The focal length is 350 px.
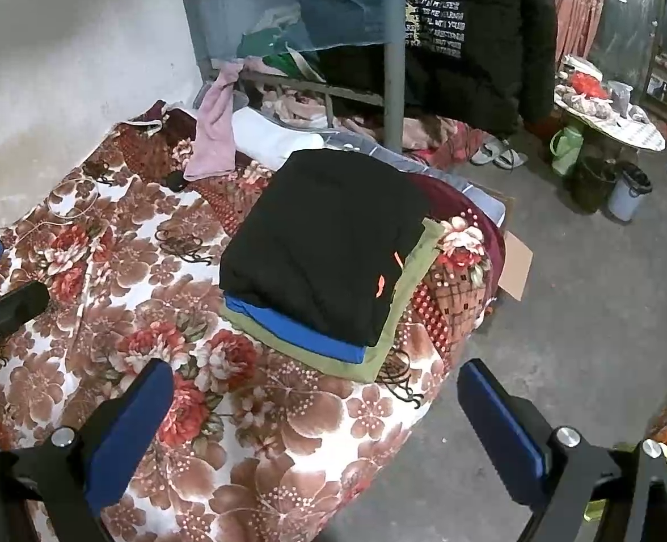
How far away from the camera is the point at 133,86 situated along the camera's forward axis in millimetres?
996

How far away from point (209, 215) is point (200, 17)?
837 mm

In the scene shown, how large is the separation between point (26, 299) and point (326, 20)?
0.916 m

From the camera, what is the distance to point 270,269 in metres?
0.514

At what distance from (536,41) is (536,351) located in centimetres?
108.5

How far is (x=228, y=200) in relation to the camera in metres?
0.919

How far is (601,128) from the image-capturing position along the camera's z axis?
1425mm

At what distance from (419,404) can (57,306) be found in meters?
0.924

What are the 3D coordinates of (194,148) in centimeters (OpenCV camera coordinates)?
(-45.5, -40.2, 103.4)

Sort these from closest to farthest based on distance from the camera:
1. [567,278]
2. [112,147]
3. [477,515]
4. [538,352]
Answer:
[477,515]
[112,147]
[538,352]
[567,278]

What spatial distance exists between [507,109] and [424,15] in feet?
0.975

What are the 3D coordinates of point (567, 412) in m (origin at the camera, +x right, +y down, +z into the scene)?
(0.869, 0.520, 0.997)

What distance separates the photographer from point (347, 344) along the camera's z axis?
1.699 ft

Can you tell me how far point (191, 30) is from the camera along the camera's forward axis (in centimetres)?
103.8

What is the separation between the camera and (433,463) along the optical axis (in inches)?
37.22

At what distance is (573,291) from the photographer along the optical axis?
1.328 meters

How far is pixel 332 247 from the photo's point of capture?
52.0 cm

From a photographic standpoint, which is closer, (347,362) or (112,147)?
(347,362)

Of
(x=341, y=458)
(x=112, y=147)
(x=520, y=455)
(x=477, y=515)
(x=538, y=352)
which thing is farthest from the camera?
(x=538, y=352)

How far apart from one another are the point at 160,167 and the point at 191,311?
0.607 m

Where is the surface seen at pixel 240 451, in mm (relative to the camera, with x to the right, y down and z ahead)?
(-148, 292, 497)

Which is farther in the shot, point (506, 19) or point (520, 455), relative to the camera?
point (506, 19)

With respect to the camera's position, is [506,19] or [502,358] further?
[502,358]
